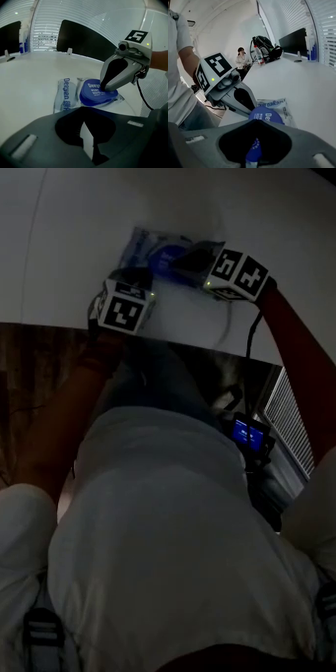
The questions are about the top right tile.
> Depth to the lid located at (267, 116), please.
~112 millimetres
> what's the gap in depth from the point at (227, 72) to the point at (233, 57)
~2219 millimetres
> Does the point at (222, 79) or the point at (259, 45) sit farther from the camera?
the point at (259, 45)
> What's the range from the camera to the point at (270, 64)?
~550 millimetres
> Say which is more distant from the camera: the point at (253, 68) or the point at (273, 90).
the point at (253, 68)
